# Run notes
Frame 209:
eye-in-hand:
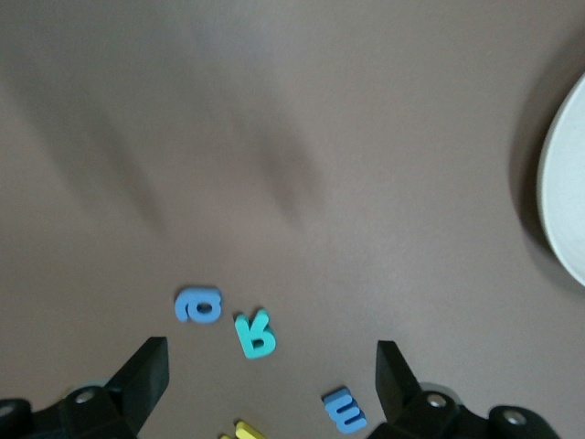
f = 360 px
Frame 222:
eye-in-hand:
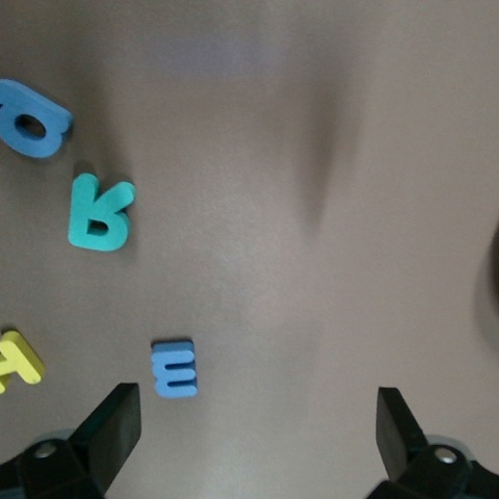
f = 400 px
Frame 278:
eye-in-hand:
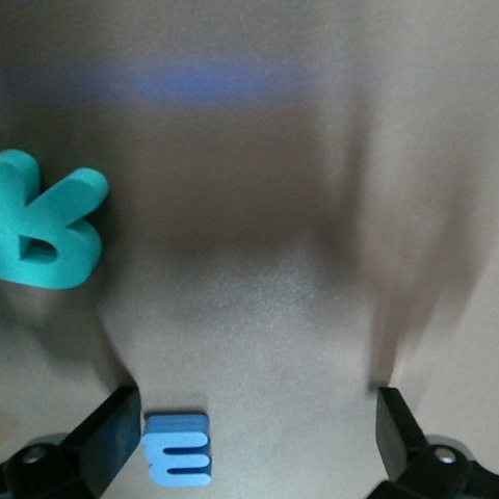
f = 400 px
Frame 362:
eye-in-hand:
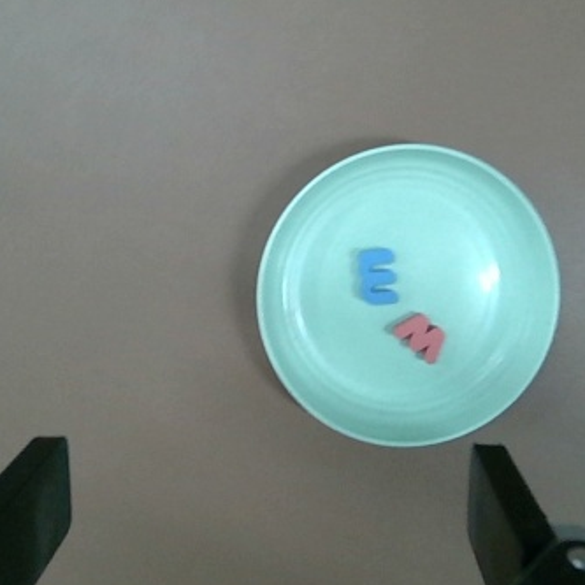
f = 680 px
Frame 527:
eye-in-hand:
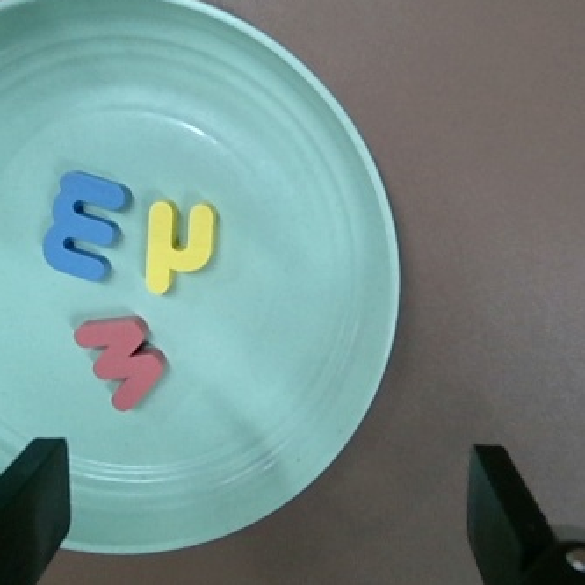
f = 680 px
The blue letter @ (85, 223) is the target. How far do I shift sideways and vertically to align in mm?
left by 73; up by 53

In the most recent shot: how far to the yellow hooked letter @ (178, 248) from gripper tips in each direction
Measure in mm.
left by 39; up by 44; forward by 91

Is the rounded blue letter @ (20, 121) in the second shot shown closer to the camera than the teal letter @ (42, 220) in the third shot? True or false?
false

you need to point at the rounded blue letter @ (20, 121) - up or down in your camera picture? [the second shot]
up

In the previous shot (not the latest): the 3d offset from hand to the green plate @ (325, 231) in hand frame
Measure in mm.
right by 19; up by 28; forward by 303

